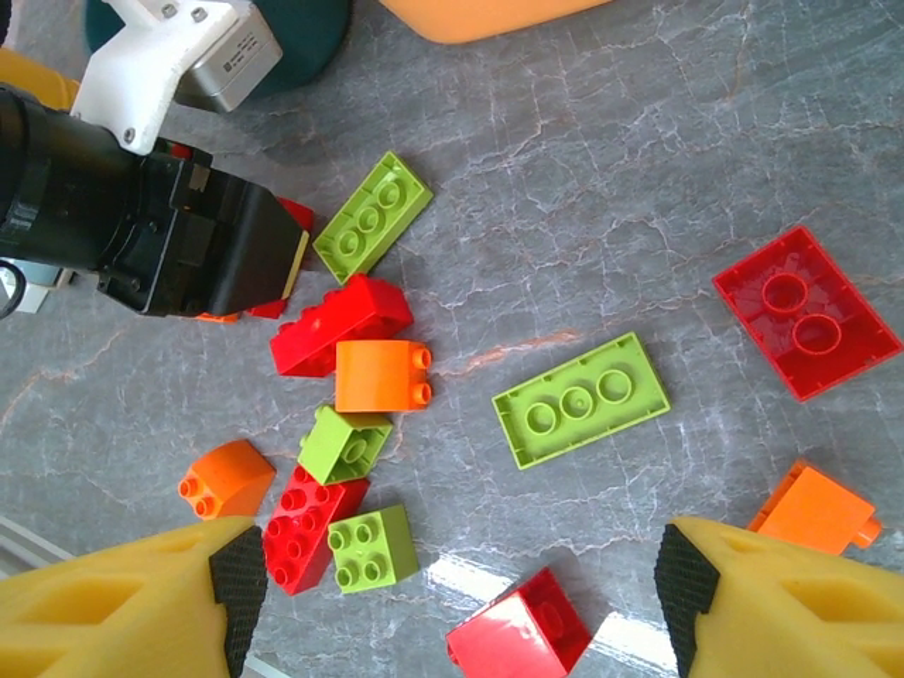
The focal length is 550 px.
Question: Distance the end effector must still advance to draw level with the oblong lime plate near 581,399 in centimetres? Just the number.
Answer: 11.5

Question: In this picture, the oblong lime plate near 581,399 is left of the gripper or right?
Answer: right

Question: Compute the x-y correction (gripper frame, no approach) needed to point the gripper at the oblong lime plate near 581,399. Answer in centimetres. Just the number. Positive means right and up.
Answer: [4.8, -4.5]

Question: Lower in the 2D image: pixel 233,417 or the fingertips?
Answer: the fingertips

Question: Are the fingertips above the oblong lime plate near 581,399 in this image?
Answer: no

